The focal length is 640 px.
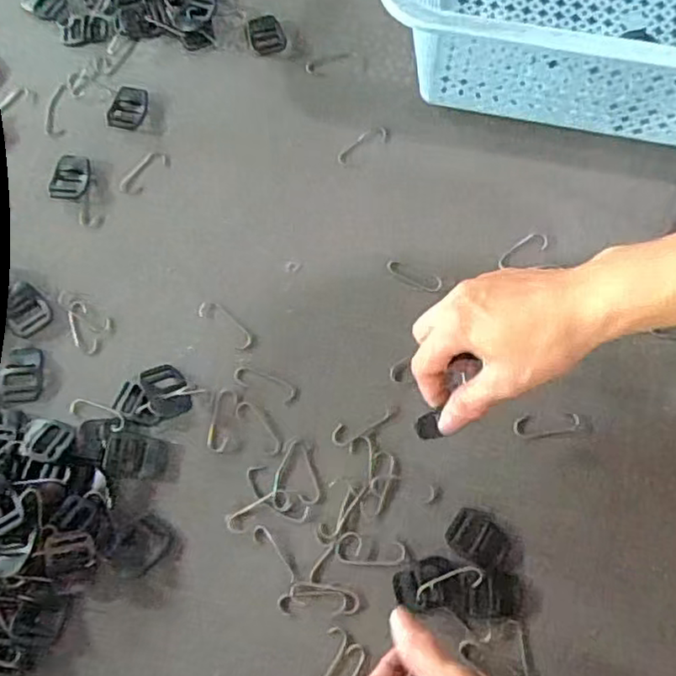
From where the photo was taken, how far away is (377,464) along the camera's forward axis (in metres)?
0.43

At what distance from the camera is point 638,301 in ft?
1.00

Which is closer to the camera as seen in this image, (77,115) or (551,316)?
(551,316)

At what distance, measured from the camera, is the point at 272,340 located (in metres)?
0.46

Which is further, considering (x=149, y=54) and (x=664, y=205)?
(x=149, y=54)

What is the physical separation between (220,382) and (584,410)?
250 millimetres

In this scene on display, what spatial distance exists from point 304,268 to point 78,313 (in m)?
0.17

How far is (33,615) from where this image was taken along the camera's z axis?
1.322 ft

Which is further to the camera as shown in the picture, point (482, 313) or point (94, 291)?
point (94, 291)

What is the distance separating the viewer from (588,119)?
1.583 ft

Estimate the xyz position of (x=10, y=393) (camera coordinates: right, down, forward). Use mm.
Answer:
(-229, 39, 450)

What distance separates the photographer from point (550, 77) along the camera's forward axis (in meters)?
0.44

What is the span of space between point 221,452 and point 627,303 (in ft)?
0.89

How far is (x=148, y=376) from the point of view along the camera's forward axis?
1.463 feet

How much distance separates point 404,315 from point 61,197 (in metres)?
0.28

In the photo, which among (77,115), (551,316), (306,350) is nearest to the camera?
(551,316)

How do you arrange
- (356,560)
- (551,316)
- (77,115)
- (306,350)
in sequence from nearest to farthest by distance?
(551,316), (356,560), (306,350), (77,115)

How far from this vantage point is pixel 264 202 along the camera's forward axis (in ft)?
1.62

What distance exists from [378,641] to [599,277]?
0.25 meters

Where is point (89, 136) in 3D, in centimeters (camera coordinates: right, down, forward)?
(-19.8, -16.1, 51.3)

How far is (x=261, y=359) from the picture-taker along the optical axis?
453 mm

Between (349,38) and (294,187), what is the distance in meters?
0.15

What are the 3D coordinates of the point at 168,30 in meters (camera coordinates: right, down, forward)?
(-0.142, -0.257, 0.538)
